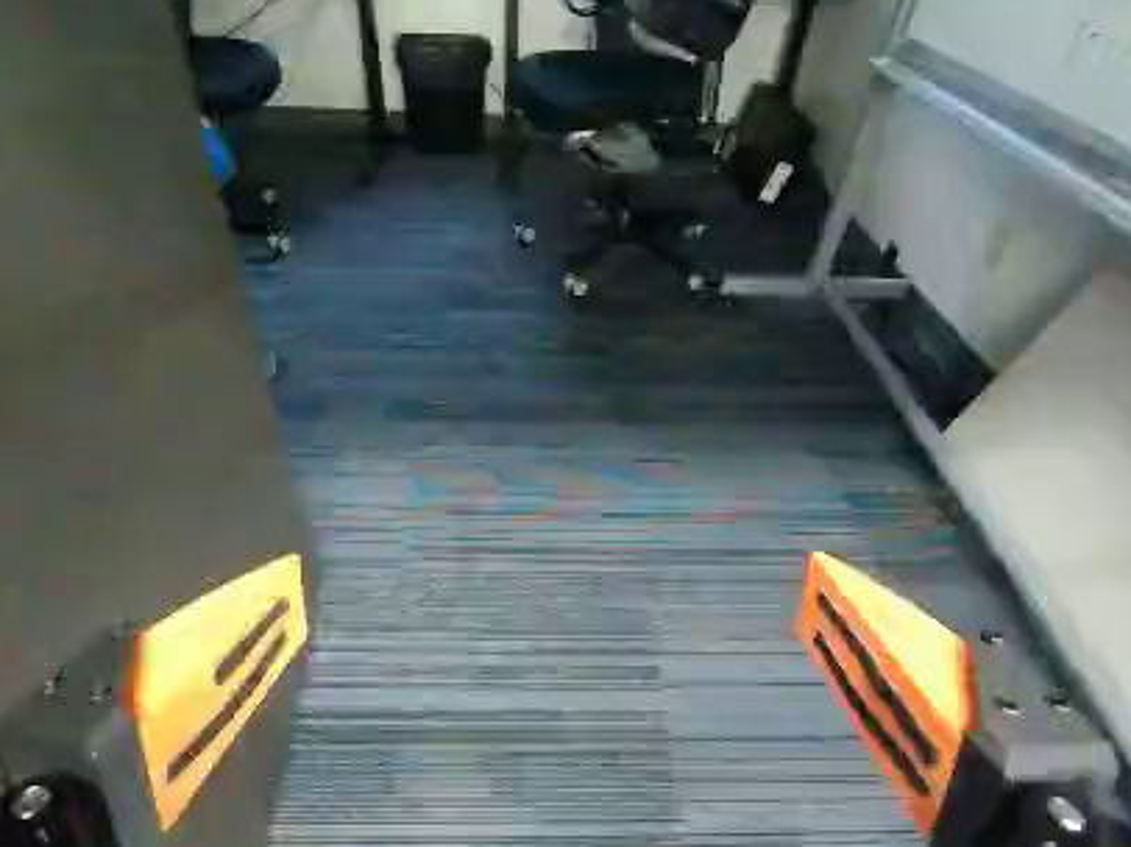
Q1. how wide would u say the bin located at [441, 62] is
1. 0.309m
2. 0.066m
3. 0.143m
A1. 1. 0.309m

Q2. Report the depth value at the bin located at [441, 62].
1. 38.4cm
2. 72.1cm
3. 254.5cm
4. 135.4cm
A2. 3. 254.5cm

